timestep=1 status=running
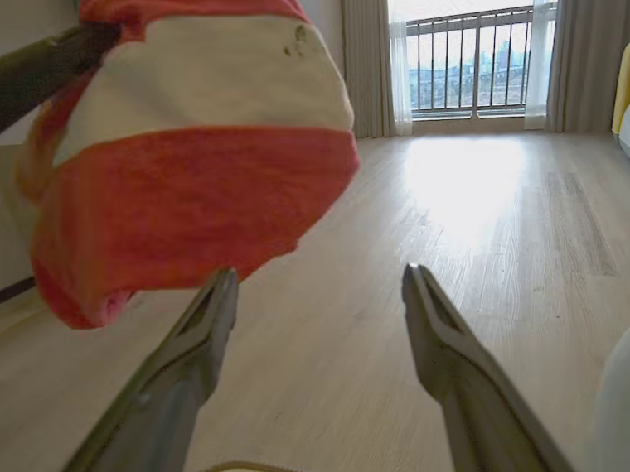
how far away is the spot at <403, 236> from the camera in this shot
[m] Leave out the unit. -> 1.53
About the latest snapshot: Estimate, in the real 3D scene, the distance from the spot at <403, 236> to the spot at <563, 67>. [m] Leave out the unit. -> 2.37
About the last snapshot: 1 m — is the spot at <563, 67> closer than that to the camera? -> No.
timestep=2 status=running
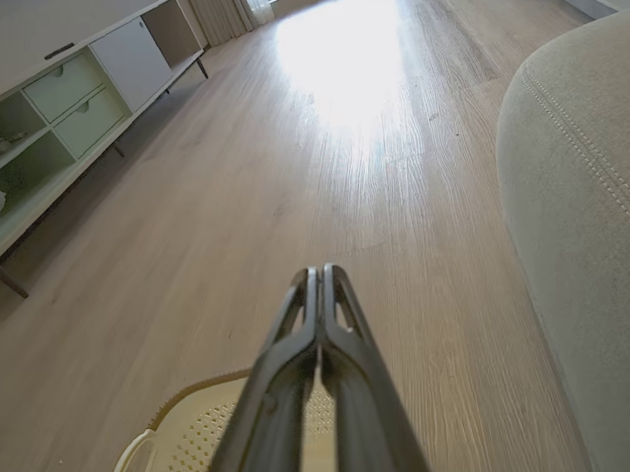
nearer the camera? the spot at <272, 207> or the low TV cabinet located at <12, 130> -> spot at <272, 207>
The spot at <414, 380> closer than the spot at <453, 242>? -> Yes.
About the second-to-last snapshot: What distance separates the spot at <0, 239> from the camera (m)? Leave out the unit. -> 1.36
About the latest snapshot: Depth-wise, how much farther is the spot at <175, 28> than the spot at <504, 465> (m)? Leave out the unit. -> 1.77
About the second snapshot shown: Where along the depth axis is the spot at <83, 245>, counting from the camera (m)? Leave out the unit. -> 1.36
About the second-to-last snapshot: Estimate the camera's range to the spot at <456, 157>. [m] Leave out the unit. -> 2.57
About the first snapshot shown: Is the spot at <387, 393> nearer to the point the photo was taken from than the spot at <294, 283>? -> Yes.
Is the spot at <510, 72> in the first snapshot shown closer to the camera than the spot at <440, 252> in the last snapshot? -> No.
